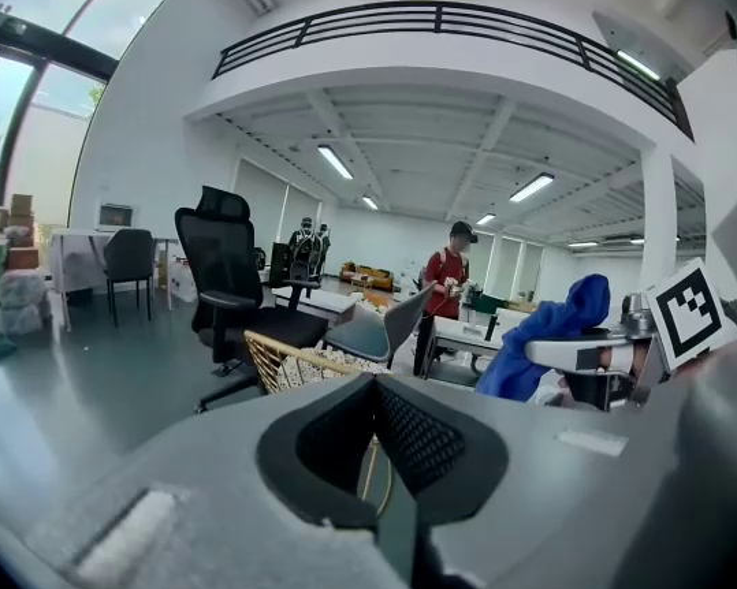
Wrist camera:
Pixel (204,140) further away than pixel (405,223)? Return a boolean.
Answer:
false
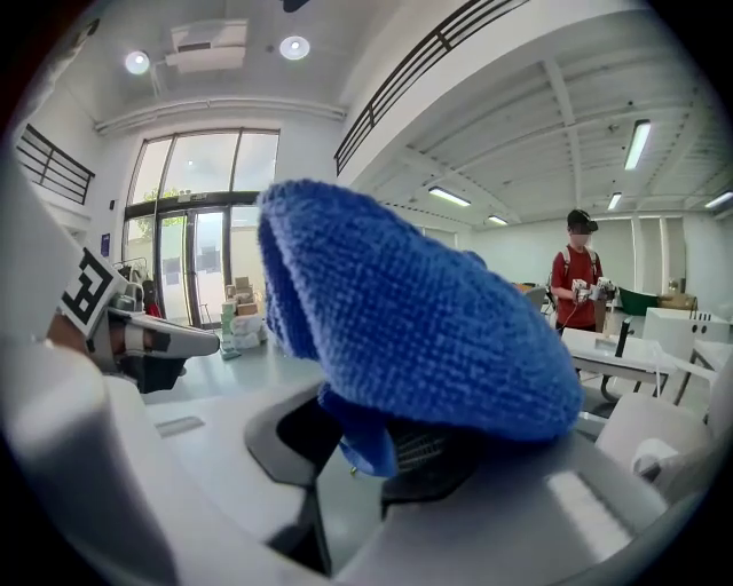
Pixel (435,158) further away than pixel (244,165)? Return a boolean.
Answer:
false
